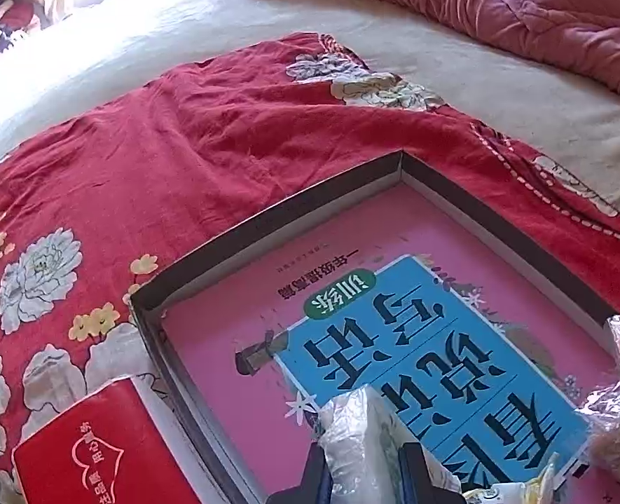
Operator: I'm trying to tell which is farther from the camera, the spot at pixel (386, 113) or the spot at pixel (419, 416).
Robot: the spot at pixel (386, 113)
Operator: Report the depth value at the spot at pixel (537, 123).
Robot: 39.8 cm
Operator: Kindly provide the distance between the spot at pixel (235, 371) and the spot at pixel (289, 300).
Robot: 5.6 cm
Operator: Give the depth of the spot at pixel (72, 101) relative to the camera.
Robot: 59.2 cm
Operator: Give the depth of the spot at pixel (421, 22) relative to the camera.
Robot: 65.0 cm
